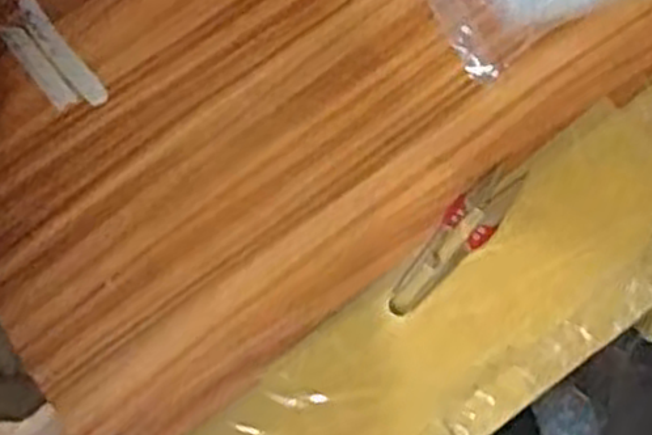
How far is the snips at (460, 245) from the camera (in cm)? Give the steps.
Endpoints: (525, 170), (387, 308)
Real span ≈ 10.9 cm
Span in pixels = √((525 - 387)² + (308 - 170)²) = 195 px
Focal length ≈ 980 px
Distance from the camera = focal length × real span / span in pixels = 980 × 10.9 / 195 = 54.8 cm
